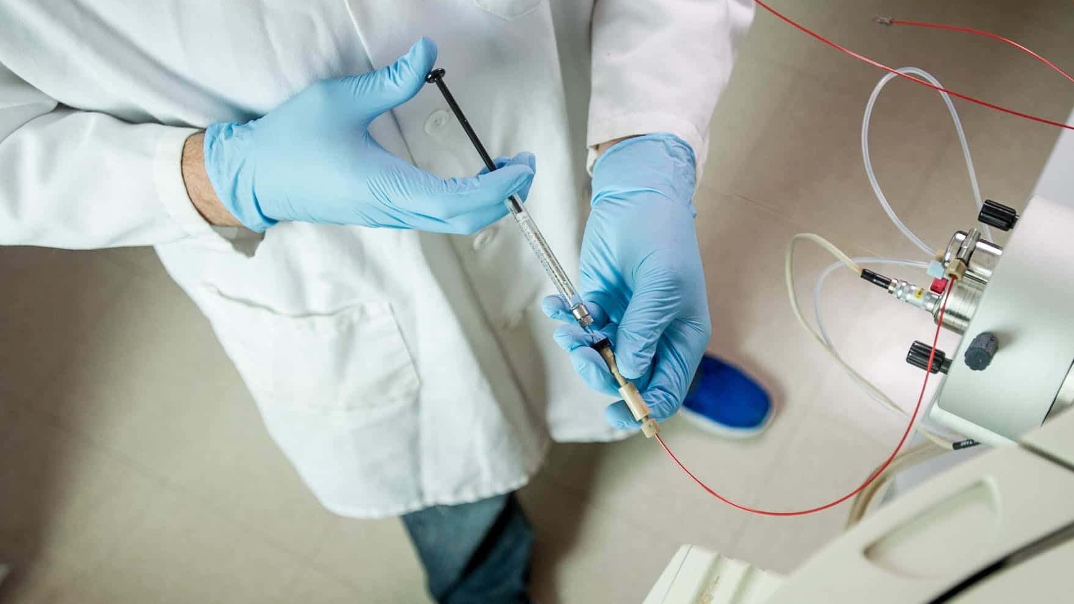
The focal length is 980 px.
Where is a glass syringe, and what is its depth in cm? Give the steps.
Pixel: (555, 270)
Opposite edges: (433, 73), (656, 433)
Apparent size = √((656 - 433)² + (433 - 73)²) = 423 px
Real size ≈ 25.4 cm
Distance from the camera = focal length × real size / apparent size = 980 × 25.4 / 423 = 58.8 cm
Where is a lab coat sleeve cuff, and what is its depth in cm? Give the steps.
Pixel: (179, 190)
Opposite edges: (162, 141), (204, 242)
Apparent size = √((204 - 162)² + (242 - 141)²) = 109 px
Real size ≈ 6.0 cm
Distance from the camera = focal length × real size / apparent size = 980 × 6.0 / 109 = 53.9 cm
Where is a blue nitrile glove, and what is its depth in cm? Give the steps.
Pixel: (350, 160)
Opposite edges: (205, 151), (532, 176)
Apparent size = √((532 - 205)² + (176 - 151)²) = 328 px
Real size ≈ 18.1 cm
Distance from the camera = focal length × real size / apparent size = 980 × 18.1 / 328 = 54.1 cm
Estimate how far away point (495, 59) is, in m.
0.58
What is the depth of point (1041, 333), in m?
0.37
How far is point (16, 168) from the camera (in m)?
0.52
